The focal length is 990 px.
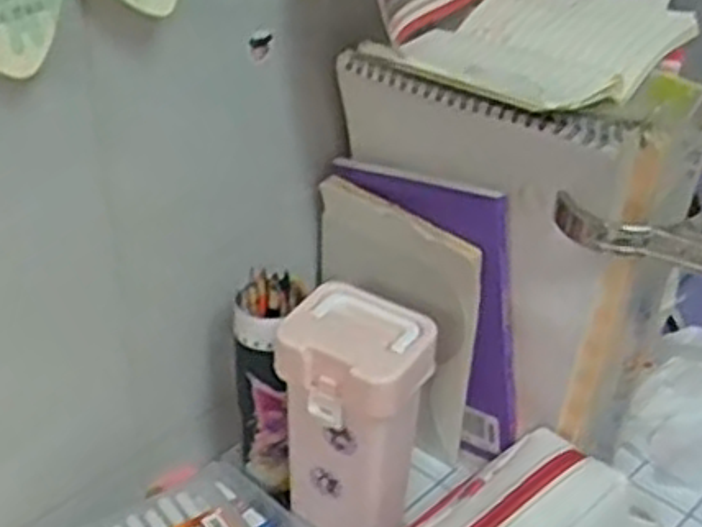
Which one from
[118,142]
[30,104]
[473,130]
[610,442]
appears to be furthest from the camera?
[610,442]

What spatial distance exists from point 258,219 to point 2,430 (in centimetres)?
21.4

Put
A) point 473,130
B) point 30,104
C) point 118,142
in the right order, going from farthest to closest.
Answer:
point 473,130 > point 118,142 > point 30,104

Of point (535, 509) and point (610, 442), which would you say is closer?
point (535, 509)

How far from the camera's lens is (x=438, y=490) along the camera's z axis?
0.72 m

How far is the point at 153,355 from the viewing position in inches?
24.47

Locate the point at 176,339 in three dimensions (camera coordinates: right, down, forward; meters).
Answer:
(-0.114, 0.049, 0.636)

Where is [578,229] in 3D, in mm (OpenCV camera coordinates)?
(134, -19, 598)

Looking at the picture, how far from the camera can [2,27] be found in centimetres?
45.2

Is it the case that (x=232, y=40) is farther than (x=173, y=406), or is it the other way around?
(x=173, y=406)

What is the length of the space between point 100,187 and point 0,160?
2.51 inches

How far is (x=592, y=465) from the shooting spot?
64.0 centimetres

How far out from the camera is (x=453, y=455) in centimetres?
73.2

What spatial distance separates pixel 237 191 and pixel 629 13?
0.26 meters

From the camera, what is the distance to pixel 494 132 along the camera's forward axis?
0.60m

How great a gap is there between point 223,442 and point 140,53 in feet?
1.00

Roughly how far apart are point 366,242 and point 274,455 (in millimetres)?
160

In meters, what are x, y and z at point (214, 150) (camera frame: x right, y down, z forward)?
(-0.083, -0.066, 0.605)

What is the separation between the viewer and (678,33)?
0.63 meters

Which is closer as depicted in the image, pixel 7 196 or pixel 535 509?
pixel 7 196

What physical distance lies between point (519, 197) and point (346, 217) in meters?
0.13

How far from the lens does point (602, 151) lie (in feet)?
1.84

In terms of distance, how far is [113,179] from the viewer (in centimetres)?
55.2
